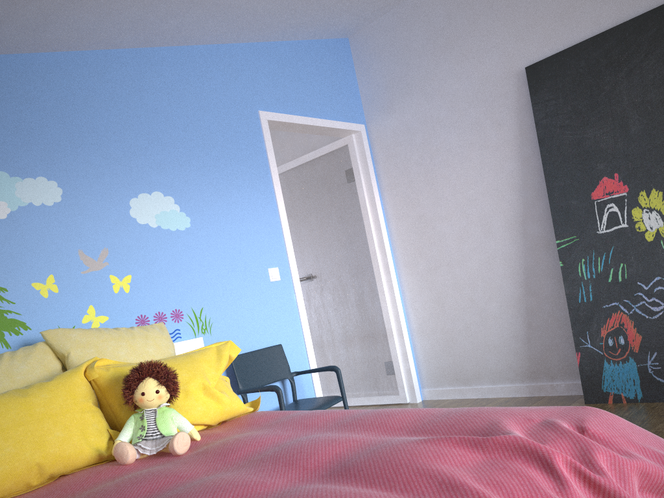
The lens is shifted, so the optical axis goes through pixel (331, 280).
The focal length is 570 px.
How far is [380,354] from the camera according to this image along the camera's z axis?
173 inches

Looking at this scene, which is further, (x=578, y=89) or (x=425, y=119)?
(x=425, y=119)

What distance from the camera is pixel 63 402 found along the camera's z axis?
1.89 meters

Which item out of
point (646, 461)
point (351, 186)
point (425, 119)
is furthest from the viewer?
point (351, 186)

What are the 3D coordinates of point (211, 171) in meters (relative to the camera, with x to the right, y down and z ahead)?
(-0.69, -0.62, 3.29)

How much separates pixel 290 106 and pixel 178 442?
2627mm

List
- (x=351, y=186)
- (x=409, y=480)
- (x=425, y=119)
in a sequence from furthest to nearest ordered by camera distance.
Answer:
(x=351, y=186)
(x=425, y=119)
(x=409, y=480)

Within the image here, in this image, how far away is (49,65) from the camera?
107 inches

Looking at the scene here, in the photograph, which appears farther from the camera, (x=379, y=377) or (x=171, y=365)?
(x=379, y=377)

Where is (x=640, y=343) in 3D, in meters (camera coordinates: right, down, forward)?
(1.64, 0.33, 3.05)

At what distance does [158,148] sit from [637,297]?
268 cm

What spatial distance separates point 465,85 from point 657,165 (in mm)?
1340

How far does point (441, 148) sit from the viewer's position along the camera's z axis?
397cm

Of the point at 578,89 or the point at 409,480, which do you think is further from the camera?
the point at 578,89

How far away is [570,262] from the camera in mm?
3300

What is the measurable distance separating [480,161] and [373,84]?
1.10m

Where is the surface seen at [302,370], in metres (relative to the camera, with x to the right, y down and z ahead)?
(-0.18, 0.55, 3.52)

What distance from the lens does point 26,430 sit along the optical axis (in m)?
1.77

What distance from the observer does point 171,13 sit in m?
2.82

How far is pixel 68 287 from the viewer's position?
2613 mm

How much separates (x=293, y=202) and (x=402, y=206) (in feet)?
3.35

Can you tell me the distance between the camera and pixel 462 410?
1.67 meters

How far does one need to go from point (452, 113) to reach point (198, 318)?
7.18ft
